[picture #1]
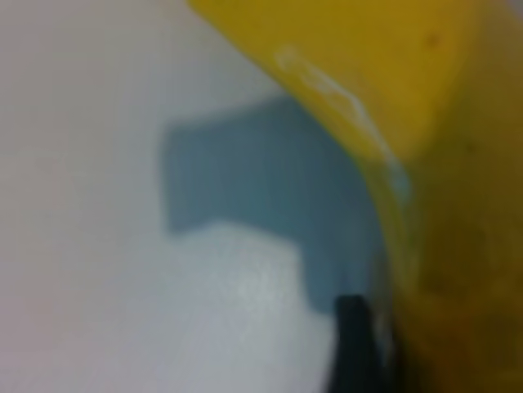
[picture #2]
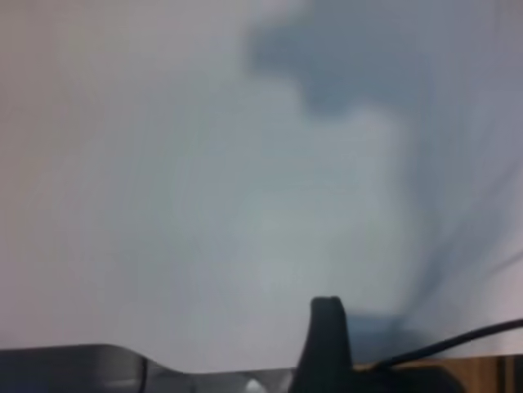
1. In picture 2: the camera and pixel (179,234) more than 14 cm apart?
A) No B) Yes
B
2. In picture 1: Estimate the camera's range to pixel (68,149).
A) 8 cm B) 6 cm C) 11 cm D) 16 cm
D
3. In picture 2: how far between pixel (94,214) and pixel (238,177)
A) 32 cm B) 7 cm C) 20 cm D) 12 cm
D
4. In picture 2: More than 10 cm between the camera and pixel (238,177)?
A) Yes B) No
A
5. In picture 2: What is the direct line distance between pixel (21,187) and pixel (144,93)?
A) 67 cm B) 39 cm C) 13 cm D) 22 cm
C
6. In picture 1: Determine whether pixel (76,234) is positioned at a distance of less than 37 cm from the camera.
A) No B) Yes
B
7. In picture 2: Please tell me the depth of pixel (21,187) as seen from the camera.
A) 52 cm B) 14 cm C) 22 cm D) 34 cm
D
